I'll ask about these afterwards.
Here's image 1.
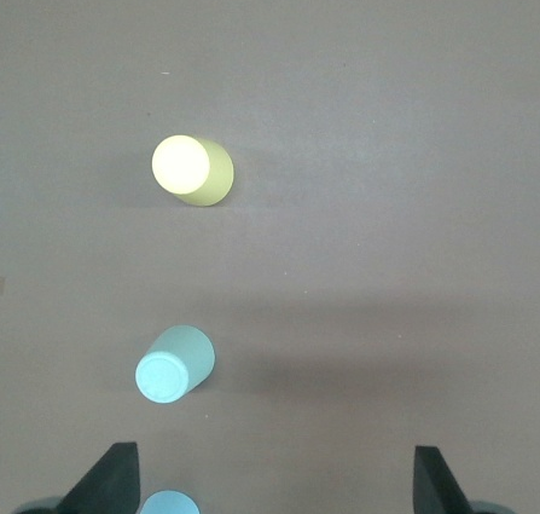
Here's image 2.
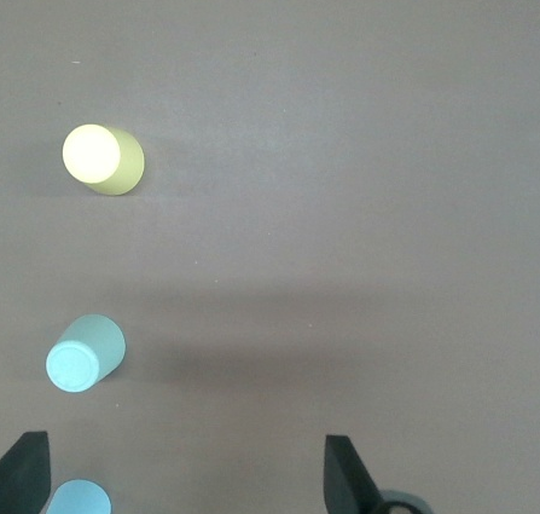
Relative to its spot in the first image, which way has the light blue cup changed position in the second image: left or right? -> left
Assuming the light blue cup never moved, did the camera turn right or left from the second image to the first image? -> left
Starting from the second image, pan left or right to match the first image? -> left
